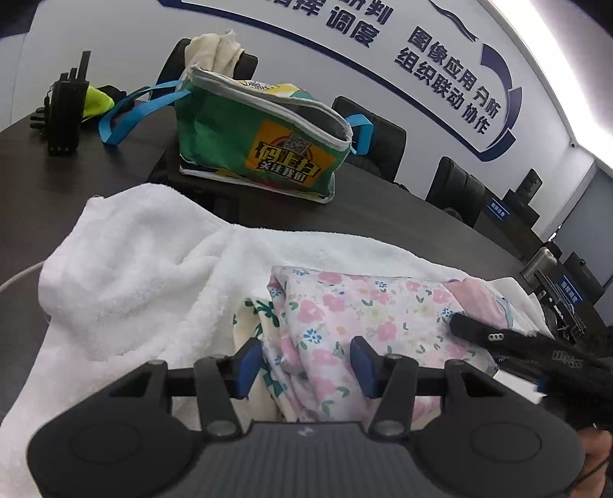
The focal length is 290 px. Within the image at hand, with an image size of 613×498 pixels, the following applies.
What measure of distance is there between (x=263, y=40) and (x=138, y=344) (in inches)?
90.44

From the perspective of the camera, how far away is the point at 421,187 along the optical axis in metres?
2.794

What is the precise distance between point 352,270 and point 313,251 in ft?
0.193

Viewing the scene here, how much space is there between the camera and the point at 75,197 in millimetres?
242

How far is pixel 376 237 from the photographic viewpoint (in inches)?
20.03

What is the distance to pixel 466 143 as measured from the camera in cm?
246.6

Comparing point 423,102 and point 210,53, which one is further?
point 423,102

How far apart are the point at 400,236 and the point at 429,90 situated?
2370 mm

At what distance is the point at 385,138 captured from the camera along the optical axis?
1.396 meters

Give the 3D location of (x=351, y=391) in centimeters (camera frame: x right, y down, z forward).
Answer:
(2.2, 5.6, 13.0)

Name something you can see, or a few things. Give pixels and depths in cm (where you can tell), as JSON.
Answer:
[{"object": "pink floral garment", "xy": [356, 321]}, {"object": "white towel", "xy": [145, 268], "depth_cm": 17.2}, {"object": "green zip bag", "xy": [260, 142], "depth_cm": 37.5}, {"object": "dark table", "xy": [77, 172], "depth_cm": 26.9}, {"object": "green-leaf print cloth", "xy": [255, 318]}]

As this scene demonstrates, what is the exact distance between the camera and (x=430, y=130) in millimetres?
2326

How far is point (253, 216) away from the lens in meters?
0.374

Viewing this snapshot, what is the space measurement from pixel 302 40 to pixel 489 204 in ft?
7.876

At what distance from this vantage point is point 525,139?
2.461 m

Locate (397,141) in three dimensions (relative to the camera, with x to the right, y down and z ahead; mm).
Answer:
(505, -761, 1412)

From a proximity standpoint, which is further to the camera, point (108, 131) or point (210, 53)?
point (210, 53)

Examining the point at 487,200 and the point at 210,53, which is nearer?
the point at 210,53
